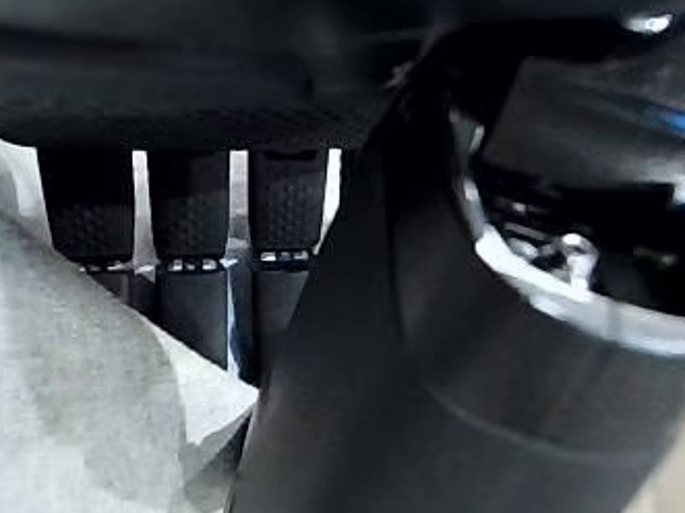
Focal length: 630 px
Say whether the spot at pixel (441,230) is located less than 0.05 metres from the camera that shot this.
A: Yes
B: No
B
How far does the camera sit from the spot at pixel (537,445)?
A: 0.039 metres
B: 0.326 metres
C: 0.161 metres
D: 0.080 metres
D
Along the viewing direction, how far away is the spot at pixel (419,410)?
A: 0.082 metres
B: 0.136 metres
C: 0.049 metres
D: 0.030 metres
A
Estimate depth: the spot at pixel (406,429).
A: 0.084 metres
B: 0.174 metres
A
